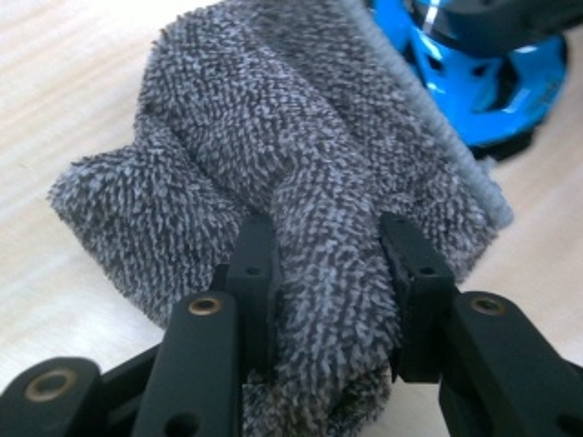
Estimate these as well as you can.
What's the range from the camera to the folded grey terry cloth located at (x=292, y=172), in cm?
8.9
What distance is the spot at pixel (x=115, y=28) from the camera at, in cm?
14.9
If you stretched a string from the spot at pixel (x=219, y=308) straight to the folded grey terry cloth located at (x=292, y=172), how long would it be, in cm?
3.6
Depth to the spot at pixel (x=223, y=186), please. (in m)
0.095
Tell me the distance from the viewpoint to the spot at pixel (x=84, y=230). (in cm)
8.9
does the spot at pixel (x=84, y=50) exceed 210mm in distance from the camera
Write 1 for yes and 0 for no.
0
